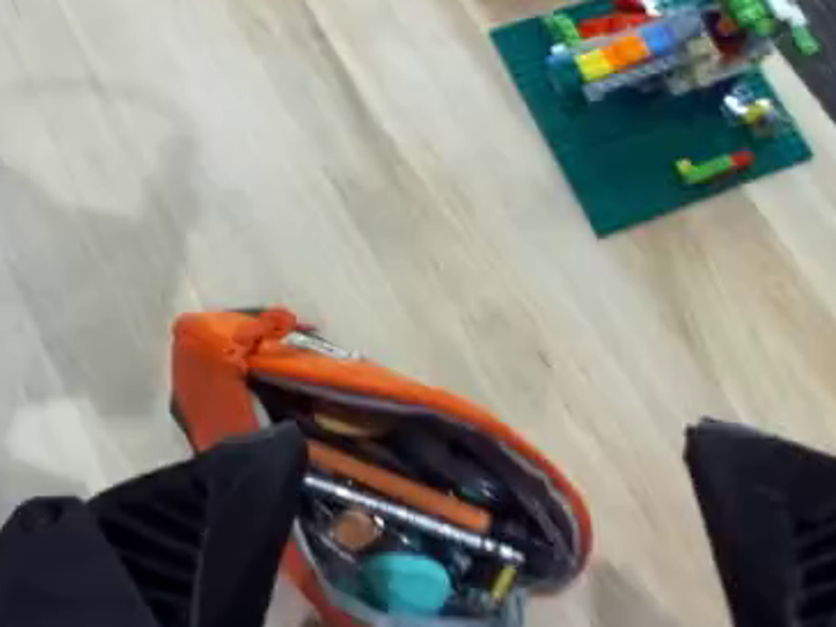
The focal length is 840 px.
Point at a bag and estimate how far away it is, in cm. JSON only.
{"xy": [258, 364], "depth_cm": 36.4}
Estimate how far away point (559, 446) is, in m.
0.47
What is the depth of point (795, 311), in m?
0.51
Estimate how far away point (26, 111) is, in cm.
49.8
